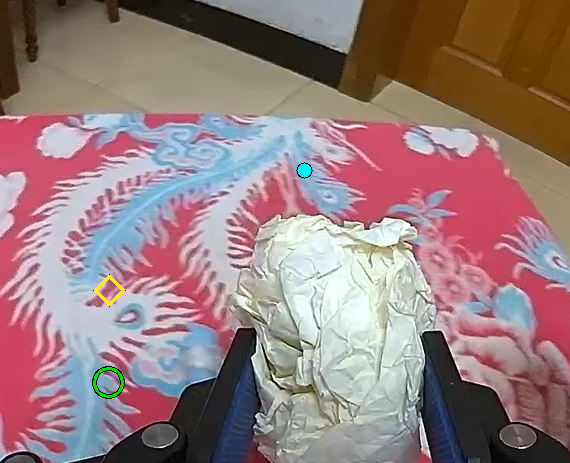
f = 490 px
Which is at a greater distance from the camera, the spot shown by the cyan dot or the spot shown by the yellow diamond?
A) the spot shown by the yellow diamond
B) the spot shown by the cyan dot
B) the spot shown by the cyan dot
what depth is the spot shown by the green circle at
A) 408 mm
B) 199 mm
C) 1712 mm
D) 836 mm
B) 199 mm
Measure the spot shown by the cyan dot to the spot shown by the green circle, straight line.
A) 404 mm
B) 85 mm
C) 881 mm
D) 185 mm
D) 185 mm
